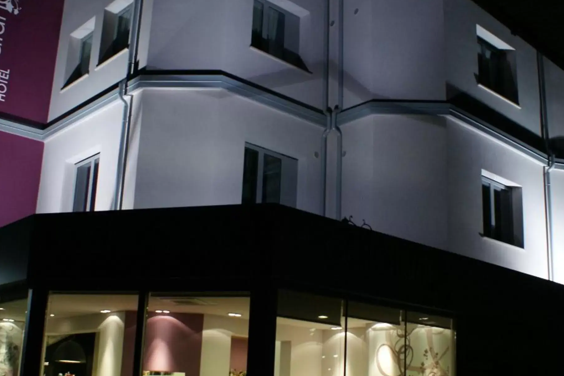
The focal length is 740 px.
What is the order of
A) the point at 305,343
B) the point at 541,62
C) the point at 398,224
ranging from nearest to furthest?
the point at 305,343 → the point at 398,224 → the point at 541,62

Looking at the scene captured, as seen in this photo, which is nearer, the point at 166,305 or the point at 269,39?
the point at 166,305

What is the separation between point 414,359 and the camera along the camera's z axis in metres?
13.1

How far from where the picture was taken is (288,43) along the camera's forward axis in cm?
1575

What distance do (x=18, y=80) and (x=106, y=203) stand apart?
5.10 m

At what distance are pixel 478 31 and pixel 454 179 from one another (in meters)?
4.11

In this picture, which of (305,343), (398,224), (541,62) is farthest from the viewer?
(541,62)

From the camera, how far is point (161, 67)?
14.0 meters

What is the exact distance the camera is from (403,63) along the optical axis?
15.3 meters

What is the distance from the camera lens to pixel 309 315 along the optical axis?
38.1 ft

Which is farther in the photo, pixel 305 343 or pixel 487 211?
pixel 487 211

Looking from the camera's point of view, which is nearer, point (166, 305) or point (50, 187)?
point (166, 305)

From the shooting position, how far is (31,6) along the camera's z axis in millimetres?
17485

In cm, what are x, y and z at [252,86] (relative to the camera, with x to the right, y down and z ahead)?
(-55, -192, 1423)

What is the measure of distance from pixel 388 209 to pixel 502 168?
3.39m

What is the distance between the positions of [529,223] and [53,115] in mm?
11008

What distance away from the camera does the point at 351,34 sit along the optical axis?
15.9 metres

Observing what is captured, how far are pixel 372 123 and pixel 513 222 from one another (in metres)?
4.20

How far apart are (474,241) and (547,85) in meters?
5.81

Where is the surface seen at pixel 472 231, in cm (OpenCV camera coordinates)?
(380, 87, 1482)

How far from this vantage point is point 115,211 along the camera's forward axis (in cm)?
1193

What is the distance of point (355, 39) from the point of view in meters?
15.7

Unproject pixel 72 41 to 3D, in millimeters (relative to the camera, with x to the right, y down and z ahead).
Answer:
(-4813, -3368, 17313)
